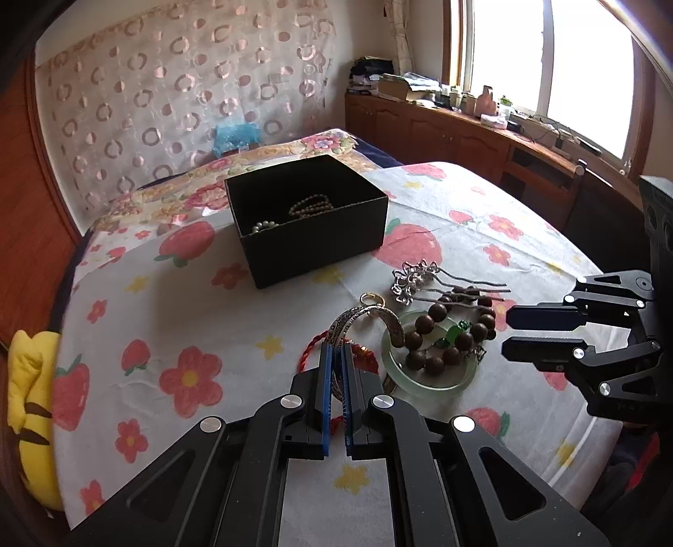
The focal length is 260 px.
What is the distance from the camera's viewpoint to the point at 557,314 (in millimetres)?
120

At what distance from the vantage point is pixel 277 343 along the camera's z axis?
0.18 m

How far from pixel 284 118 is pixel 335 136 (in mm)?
795

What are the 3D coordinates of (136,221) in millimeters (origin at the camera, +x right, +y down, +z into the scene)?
(-821, -269, 809)

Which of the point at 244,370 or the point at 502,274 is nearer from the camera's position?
the point at 244,370

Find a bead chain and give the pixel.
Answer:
(311,208)

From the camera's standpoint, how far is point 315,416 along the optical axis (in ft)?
0.25

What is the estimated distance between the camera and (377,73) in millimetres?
1522

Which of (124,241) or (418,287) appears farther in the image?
(124,241)

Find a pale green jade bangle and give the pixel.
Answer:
(423, 378)

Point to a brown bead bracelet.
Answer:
(449,331)

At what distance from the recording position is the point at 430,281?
0.22 meters

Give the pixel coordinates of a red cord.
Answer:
(313,344)

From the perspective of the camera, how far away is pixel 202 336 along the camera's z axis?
0.599 ft

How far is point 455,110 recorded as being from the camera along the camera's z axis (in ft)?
4.29

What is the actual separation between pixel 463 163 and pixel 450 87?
0.73 metres

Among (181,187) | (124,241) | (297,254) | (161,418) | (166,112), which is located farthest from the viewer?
(166,112)

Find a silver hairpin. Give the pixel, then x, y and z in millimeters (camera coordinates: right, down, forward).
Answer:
(416,279), at (69, -6, 216)

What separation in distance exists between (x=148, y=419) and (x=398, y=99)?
1947 millimetres

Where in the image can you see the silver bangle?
(370,315)

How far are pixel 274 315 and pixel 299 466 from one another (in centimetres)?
11.3

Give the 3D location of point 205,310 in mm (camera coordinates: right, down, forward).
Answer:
(-111, 21, 199)

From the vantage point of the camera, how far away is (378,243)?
0.797 feet
